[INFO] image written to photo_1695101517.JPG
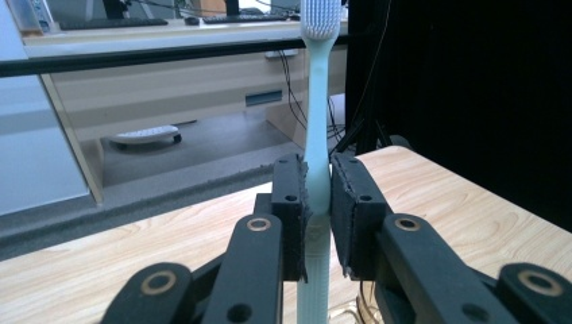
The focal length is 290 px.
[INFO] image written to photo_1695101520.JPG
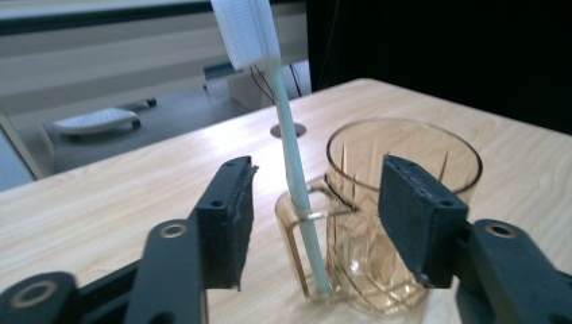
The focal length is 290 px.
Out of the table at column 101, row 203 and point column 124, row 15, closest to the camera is the table at column 101, row 203.
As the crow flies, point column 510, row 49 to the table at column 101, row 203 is 122.6 cm.
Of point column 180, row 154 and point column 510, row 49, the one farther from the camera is point column 510, row 49.
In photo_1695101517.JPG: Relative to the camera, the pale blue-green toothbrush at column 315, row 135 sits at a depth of 10.6 cm.
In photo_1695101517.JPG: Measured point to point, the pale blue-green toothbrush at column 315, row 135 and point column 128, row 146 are 201.1 cm apart.
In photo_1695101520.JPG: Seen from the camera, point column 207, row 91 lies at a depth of 227.3 cm.
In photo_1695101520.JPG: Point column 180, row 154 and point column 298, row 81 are 149.4 cm apart.
